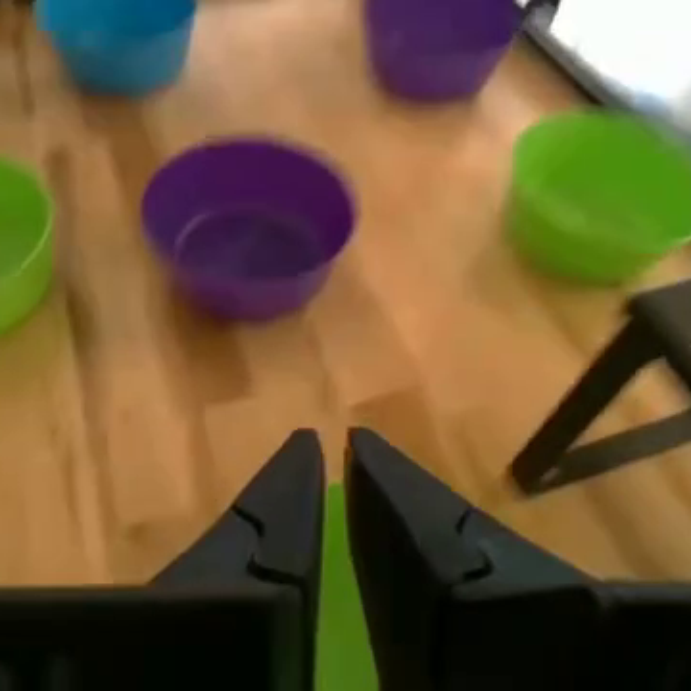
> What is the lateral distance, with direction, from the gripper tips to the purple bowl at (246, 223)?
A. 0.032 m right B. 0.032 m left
B
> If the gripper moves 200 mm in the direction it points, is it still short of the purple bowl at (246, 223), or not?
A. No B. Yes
B
